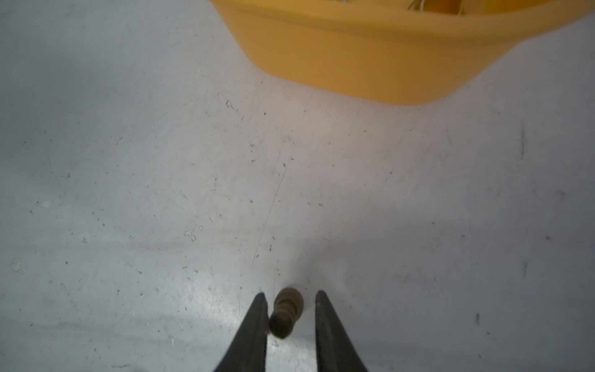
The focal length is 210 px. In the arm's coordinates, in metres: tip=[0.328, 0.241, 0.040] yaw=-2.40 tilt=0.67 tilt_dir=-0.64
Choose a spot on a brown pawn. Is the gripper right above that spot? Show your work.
Brown pawn: pixel (279, 318)
Spot straight below the gripper: (295, 294)
Error right in the picture ≈ -0.004 m
Error up in the picture ≈ -0.004 m
Picture right, in the arm's axes = (cos(yaw), sin(yaw)) = (cos(-2.40), sin(-2.40)) = (-0.737, -0.675)
Picture up, in the arm's axes = (-sin(yaw), cos(yaw)) = (0.675, -0.737)
Move = error right × picture right + error up × picture up = -0.004 × (-0.737, -0.675) + (-0.004) × (0.675, -0.737) = (0.000, 0.006) m
New position = tip + move = (0.328, 0.241) + (0.000, 0.006) = (0.328, 0.247) m
Length of the move = √(0.000² + 0.006²) = 0.006 m
Lined up (within 0.02 m)? 0.006 < 0.02, so yes
